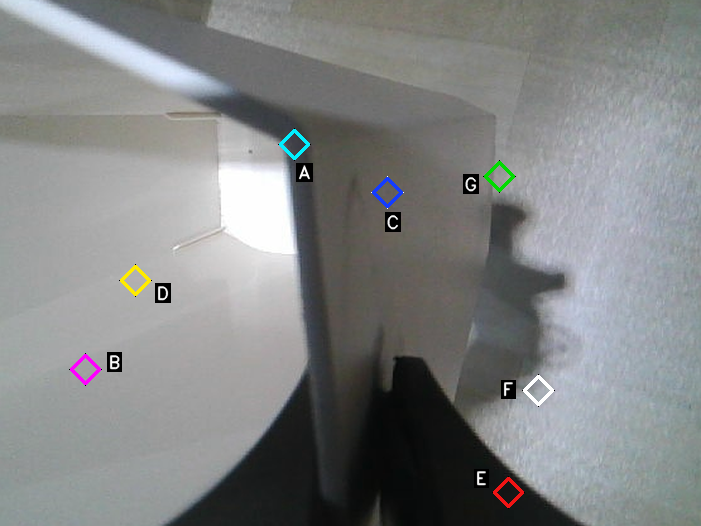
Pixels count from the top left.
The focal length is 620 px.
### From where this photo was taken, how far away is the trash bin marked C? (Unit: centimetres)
9.6 cm.

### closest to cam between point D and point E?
Point E.

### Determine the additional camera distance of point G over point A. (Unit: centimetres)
71.8 cm.

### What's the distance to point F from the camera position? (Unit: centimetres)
76.8 cm.

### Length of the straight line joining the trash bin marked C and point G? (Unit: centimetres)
71.7 cm.

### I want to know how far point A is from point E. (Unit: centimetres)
4.6 cm.

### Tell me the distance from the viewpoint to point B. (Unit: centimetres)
36.3 cm.

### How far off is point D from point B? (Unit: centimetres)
11.4 cm.

